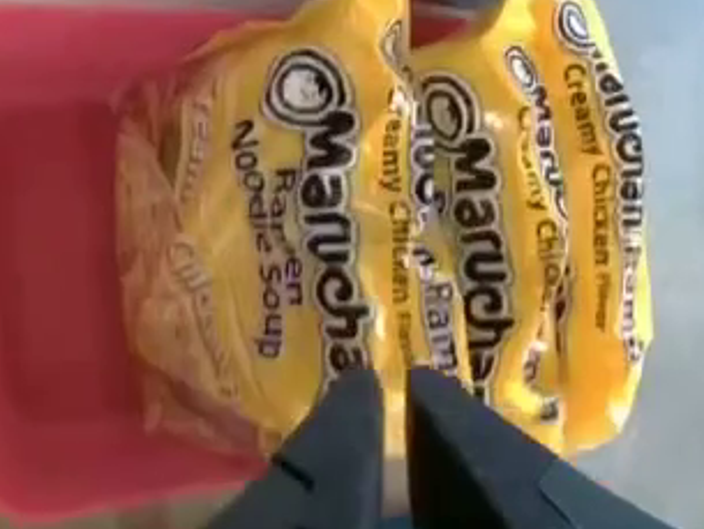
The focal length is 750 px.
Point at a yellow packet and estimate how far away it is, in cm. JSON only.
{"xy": [481, 70], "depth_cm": 18.8}
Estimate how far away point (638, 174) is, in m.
0.21
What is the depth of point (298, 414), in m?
0.19
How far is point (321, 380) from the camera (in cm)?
19.0
